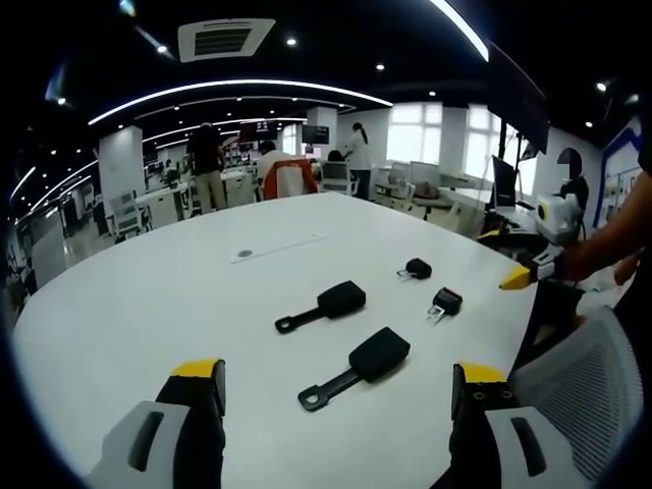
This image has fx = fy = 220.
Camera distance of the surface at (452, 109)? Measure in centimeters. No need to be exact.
Maybe 316 centimeters.

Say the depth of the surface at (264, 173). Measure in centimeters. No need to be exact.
Depth: 234 centimeters.

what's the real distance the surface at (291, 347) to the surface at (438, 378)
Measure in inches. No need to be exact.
That's roughly 8 inches.

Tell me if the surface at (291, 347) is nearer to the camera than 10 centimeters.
No.

